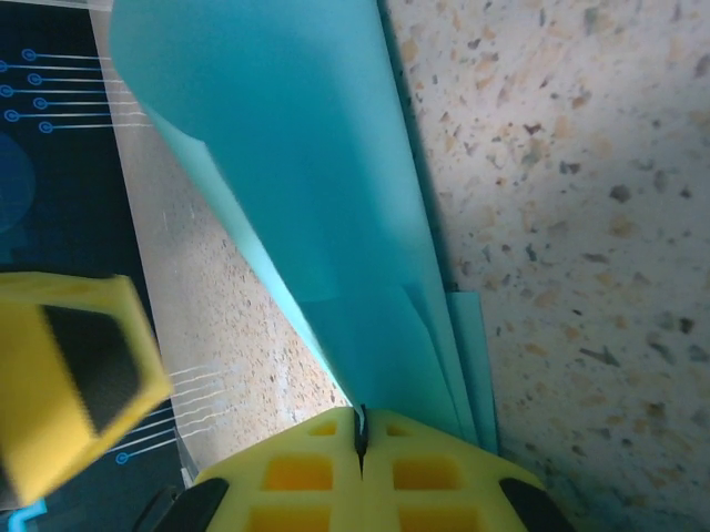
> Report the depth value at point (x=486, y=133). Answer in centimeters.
~7.0cm
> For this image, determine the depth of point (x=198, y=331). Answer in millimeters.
~345mm
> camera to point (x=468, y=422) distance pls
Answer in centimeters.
~8.3cm
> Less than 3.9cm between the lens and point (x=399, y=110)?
no
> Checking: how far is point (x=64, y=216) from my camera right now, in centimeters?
~68.5cm
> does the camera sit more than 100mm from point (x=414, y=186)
no
